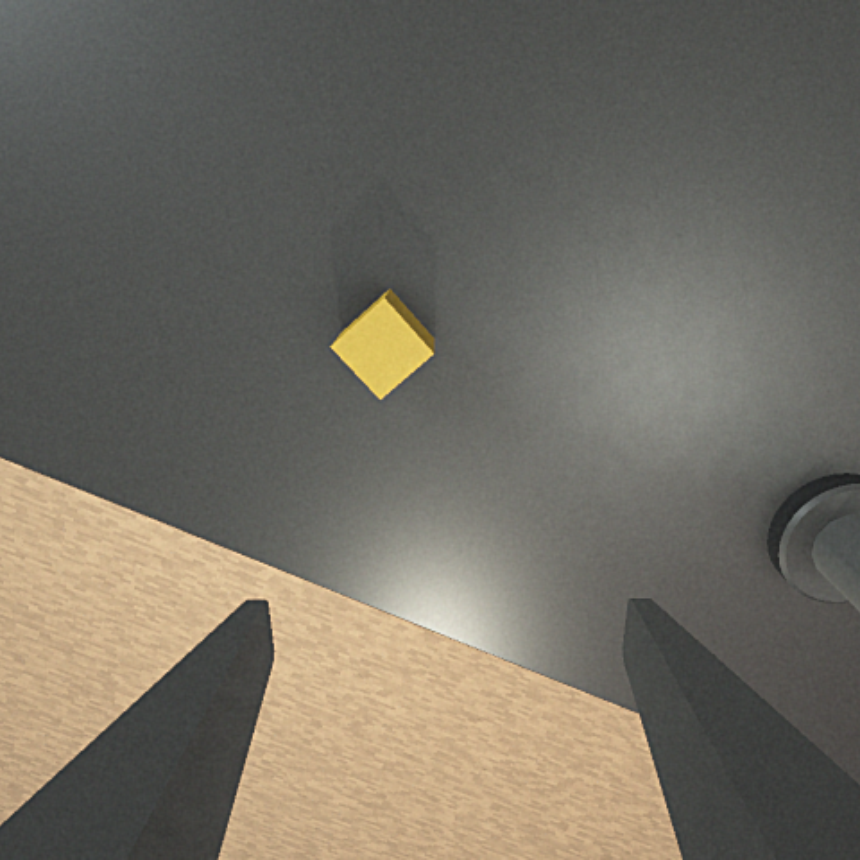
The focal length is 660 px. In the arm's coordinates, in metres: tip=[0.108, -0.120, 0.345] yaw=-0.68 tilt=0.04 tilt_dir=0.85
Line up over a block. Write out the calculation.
Block: pixel (384, 344)
Going straight down, the gripper lands at: (444, 324)
Error right in the image ≈ -0.034 m
Error up in the image ≈ -0.003 m
Image right, in the arm's axes = (cos(yaw), sin(yaw)) = (cos(-0.68), sin(-0.68)) = (0.778, -0.629)
Image up, in the arm's axes = (-sin(yaw), cos(yaw)) = (0.629, 0.778)
Move = error right × image right + error up × image up = -0.034 × (0.778, -0.629) + (-0.003) × (0.629, 0.778) = (-0.028, 0.019) m
New position = tip + move = (0.108, -0.120) + (-0.028, 0.019) = (0.080, -0.101) m
Length of the move = √((-0.028)² + 0.019²) = 0.034 m
Lined up to begin with (within 0.02 m)? 0.034 ≥ 0.02, so no
